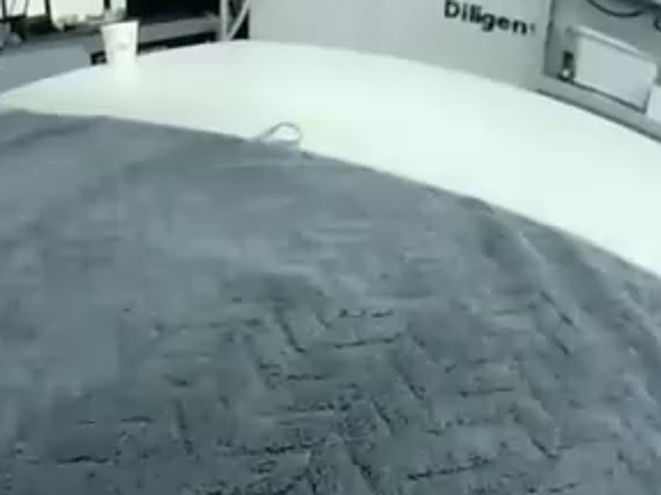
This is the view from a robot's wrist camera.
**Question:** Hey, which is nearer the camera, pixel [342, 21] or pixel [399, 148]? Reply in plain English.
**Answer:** Pixel [399, 148] is closest.

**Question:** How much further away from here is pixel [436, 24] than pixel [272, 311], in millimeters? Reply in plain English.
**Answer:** Estimated 2316 mm.

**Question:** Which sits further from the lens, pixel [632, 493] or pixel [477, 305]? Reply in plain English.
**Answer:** That would be pixel [477, 305].

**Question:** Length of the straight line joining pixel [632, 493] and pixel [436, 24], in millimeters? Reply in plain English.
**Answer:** I get 2781 mm.

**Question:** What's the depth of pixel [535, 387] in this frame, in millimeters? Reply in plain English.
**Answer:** 170 mm.

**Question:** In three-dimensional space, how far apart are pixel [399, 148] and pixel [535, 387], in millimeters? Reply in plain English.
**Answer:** Roughly 277 mm in a straight line.

